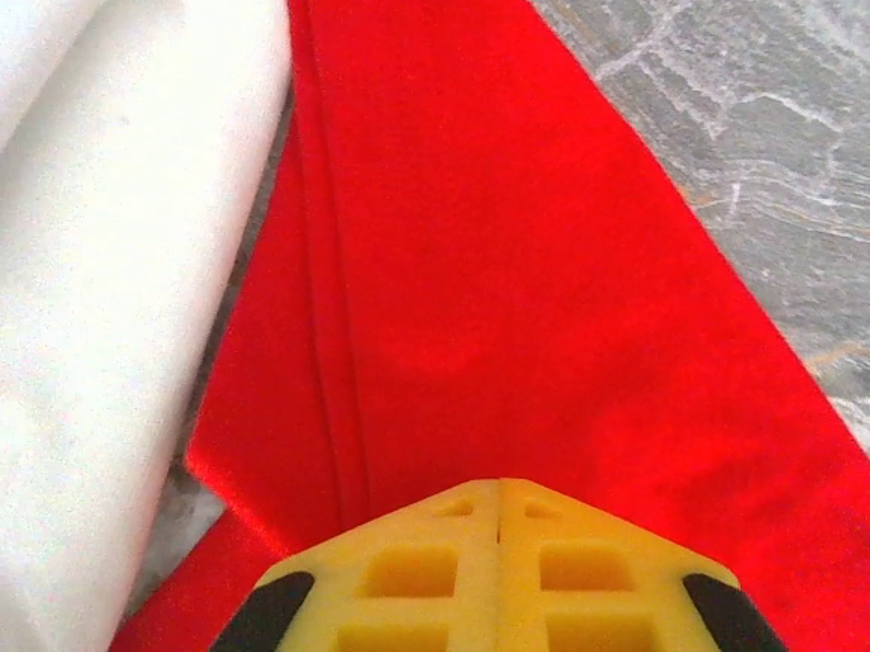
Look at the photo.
Which gripper-frame move puts the fingers right at the red cloth at <486, 291>? Reply in plain English.
Should be 0 in to the left, 1 in up and 1 in forward.

